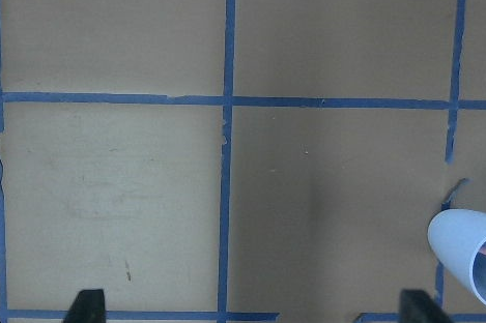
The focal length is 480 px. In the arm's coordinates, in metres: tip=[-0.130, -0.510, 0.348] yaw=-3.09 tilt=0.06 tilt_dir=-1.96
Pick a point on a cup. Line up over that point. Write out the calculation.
Cup: at (458, 233)
Where the gripper would land: (217, 163)
Offset right in the image ≈ 0.229 m
Offset up in the image ≈ -0.066 m
Image right, in the arm's axes = (cos(yaw), sin(yaw)) = (cos(-3.09), sin(-3.09)) = (-0.999, -0.052)
Image up, in the arm's axes = (-sin(yaw), cos(yaw)) = (0.052, -0.999)
Move = offset right · image right + offset up · image up = 0.229 · (-0.999, -0.052) + (-0.066) · (0.052, -0.999) = (-0.232, 0.054) m
Target = tip + move = (-0.130, -0.510) + (-0.232, 0.054) = (-0.362, -0.456) m
Length of the move = √((-0.232)² + 0.054²) = 0.238 m
Lined up to begin with (within 0.02 m)? 0.238 ≥ 0.02, so no
